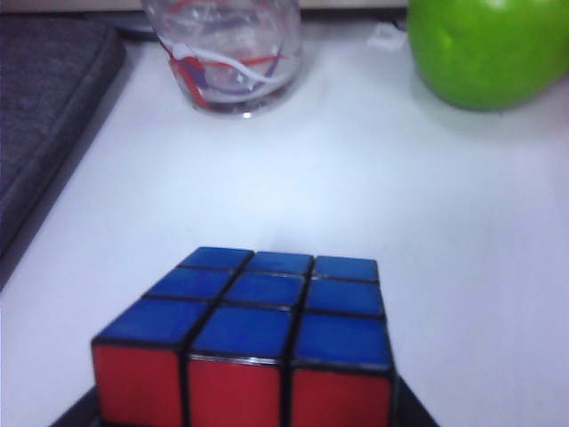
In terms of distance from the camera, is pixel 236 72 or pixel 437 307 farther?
pixel 236 72

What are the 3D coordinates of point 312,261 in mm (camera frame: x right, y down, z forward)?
(7, 15, 120)

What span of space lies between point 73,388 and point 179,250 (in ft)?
0.212

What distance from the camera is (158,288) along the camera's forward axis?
9.8 centimetres

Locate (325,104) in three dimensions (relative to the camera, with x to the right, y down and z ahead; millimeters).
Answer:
(20, -59, 222)

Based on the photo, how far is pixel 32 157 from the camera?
196 mm

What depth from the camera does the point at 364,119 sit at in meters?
0.212

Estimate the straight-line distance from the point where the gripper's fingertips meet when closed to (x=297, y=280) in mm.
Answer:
24

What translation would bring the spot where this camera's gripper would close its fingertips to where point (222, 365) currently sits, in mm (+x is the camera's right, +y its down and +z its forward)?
(-3, -10, -24)

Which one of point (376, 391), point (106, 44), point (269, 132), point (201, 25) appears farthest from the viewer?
point (106, 44)

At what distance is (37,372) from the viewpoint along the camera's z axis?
0.510 feet

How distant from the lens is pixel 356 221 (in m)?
0.178

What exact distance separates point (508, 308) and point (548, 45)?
10.5 centimetres

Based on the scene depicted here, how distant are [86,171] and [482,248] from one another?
194 mm

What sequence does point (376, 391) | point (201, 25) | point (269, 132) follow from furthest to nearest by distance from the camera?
point (269, 132) → point (201, 25) → point (376, 391)

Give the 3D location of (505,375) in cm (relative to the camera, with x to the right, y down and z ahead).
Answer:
(7.3, 5.5, 13.8)

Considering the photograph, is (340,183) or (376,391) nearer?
(376,391)

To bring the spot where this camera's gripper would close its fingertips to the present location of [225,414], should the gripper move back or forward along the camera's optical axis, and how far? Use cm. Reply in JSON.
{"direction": "back", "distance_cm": 2.1}

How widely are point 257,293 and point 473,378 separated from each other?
90mm

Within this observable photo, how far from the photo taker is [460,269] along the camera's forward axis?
16.1cm

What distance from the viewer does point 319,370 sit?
0.070 metres

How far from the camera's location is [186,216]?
190mm

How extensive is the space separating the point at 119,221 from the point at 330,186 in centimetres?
10.1

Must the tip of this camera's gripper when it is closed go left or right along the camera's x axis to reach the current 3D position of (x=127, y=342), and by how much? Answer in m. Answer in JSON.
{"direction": "left", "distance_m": 0.021}

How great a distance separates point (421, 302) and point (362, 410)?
0.092 metres

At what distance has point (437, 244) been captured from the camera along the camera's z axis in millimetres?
168

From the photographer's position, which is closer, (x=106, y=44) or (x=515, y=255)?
(x=515, y=255)
